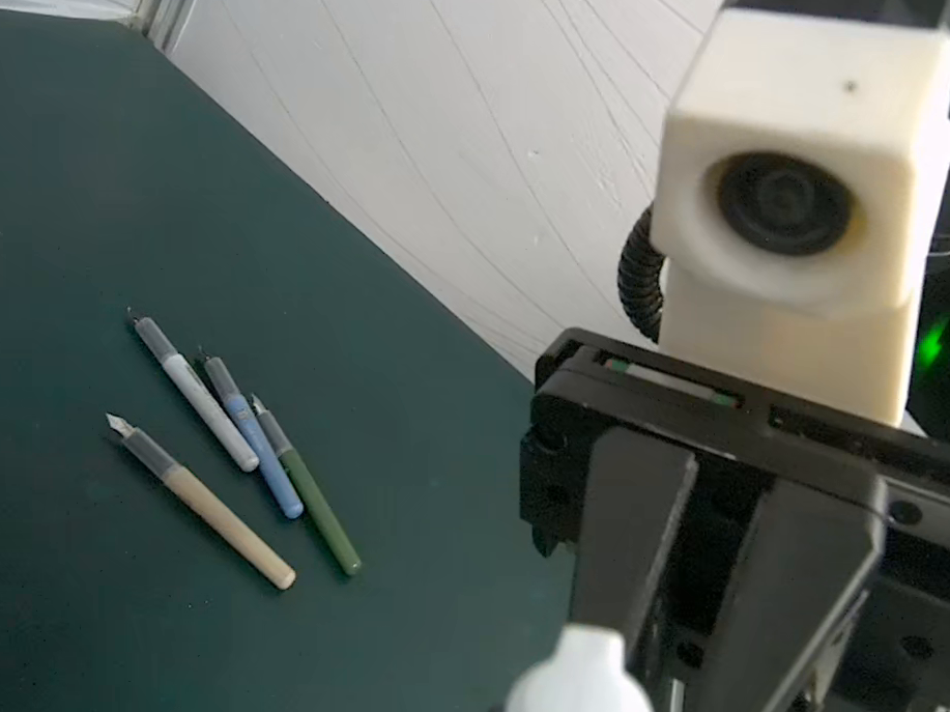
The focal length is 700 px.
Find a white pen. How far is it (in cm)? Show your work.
Position in the image: (172, 359)
Opposite edges: (139, 316), (254, 470)
Apparent size = √((254 − 139)² + (470 − 316)²) = 192 px
Actual size ≈ 11.4 cm
Depth = focal length × actual size ÷ apparent size = 700 × 11.4 ÷ 192 = 41.6 cm
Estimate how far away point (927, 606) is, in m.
0.14
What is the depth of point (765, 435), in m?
0.14
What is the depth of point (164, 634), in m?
0.31
